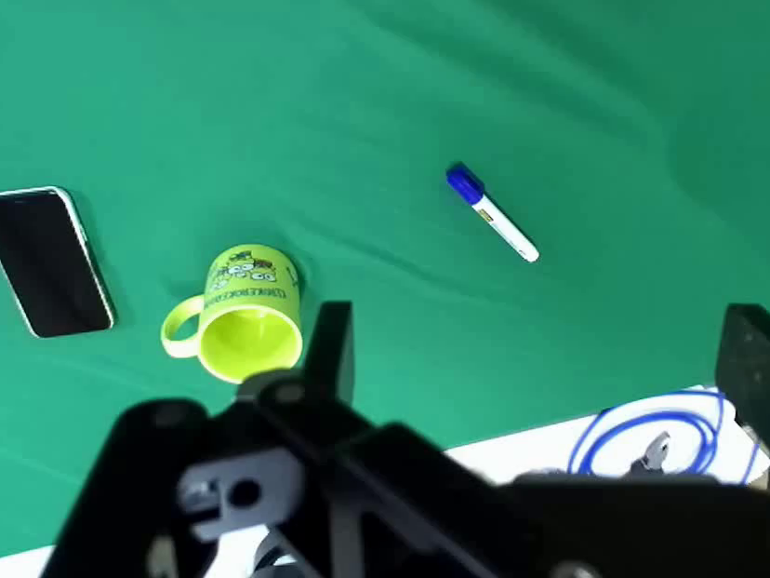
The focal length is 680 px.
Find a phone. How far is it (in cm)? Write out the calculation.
Pixel: (46, 261)
Opposite edges: (7, 276), (88, 246)
Size in pixels = √((88 - 7)² + (276 - 246)²) = 86 px
Physical size ≈ 7.7 cm
Depth = focal length × physical size / size in pixels = 680 × 7.7 / 86 = 60.9 cm
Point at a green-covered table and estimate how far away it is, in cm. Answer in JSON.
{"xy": [744, 76], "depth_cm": 62.7}
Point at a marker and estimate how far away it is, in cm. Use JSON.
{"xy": [492, 214], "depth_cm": 63.9}
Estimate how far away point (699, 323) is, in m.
0.799
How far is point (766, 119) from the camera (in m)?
0.658
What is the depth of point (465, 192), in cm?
61.9
